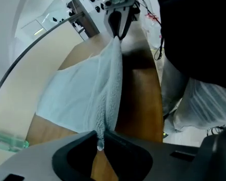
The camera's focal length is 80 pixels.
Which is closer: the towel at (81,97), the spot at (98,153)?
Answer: The spot at (98,153) is the nearer one.
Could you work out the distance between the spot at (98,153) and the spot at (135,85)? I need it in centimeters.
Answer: Around 17.3 centimeters, point to point.
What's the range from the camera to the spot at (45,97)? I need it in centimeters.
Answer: Close to 33.1 centimeters.
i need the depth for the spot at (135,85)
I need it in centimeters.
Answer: Looks like 18.8 centimeters.
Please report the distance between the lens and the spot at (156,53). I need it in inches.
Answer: I'd say 53.0 inches.
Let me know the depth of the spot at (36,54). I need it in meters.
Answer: It's roughly 0.340 meters from the lens.
